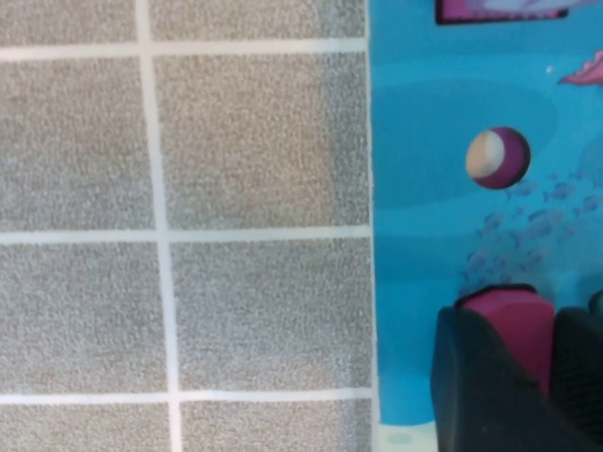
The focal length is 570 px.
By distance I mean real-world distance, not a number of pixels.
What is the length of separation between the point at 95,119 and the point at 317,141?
0.153 feet

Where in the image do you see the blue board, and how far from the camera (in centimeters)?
(425,244), 11.9 centimeters

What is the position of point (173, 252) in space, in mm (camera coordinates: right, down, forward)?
(-29, 5, 127)

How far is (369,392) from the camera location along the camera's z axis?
0.134 meters

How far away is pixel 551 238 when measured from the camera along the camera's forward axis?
11.8cm

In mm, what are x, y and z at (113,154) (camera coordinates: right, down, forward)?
(-40, -16, 122)

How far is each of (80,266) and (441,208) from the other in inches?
3.13

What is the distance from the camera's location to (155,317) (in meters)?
0.131

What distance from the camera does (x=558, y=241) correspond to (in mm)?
118

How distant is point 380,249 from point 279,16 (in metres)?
0.051

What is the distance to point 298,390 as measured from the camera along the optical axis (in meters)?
0.134

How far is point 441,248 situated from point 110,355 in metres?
0.079

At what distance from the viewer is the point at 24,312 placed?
0.131 meters

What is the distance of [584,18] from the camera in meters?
0.108

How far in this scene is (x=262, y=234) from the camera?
0.125m
